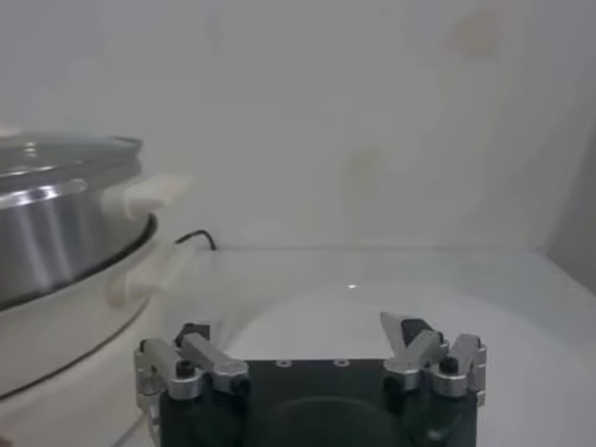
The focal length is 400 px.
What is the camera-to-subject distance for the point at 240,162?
0.642 meters

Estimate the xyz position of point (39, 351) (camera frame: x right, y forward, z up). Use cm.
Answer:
(-16.3, 24.3, -8.1)

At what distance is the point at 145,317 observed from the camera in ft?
1.075

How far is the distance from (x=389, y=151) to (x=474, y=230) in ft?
0.612

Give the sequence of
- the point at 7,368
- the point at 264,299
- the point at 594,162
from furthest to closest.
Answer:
the point at 594,162, the point at 264,299, the point at 7,368

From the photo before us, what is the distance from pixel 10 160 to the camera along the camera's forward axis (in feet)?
0.791

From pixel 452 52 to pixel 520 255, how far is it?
31.7 centimetres

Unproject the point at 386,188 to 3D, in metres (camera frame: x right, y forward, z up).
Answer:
(0.138, 0.634, 0.054)

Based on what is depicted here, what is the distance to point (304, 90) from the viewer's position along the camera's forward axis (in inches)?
23.72

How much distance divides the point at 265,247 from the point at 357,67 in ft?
1.037

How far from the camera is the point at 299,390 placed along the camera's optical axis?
0.146 m

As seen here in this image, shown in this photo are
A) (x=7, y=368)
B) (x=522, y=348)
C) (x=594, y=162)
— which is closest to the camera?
(x=7, y=368)

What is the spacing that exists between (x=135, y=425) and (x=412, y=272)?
15.91 inches

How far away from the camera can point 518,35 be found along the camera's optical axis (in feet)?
1.835

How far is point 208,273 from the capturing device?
0.599 metres

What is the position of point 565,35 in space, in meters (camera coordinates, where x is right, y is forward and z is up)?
(0.362, 0.555, 0.254)

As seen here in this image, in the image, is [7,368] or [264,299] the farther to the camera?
[264,299]

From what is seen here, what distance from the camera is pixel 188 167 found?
651mm

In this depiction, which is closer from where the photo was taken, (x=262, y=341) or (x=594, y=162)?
(x=262, y=341)

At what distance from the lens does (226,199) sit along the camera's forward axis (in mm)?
661

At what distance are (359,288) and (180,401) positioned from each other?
357 mm

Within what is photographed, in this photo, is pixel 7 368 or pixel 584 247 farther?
pixel 584 247

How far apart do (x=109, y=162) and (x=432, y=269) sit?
46.1 cm
